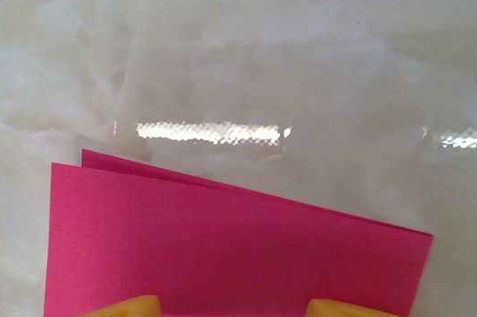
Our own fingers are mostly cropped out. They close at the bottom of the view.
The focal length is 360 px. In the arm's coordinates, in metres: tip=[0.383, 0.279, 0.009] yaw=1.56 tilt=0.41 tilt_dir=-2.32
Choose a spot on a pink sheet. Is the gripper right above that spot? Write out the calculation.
Pink sheet: at (234, 259)
Where the gripper would land: (241, 307)
Offset right in the image ≈ -0.002 m
Offset up in the image ≈ 0.014 m
Image right, in the arm's axes = (cos(yaw), sin(yaw)) = (cos(1.56), sin(1.56)) = (0.011, 1.000)
Image up, in the arm's axes = (-sin(yaw), cos(yaw)) = (-1.000, 0.011)
Move = offset right × image right + offset up × image up = -0.002 × (0.011, 1.000) + 0.014 × (-1.000, 0.011) = (-0.014, -0.002) m
Target = tip + move = (0.383, 0.279) + (-0.014, -0.002) = (0.369, 0.277) m
Length of the move = √((-0.014)² + (-0.002)²) = 0.014 m
Lined up (within 0.02 m)? 0.014 < 0.02, so yes
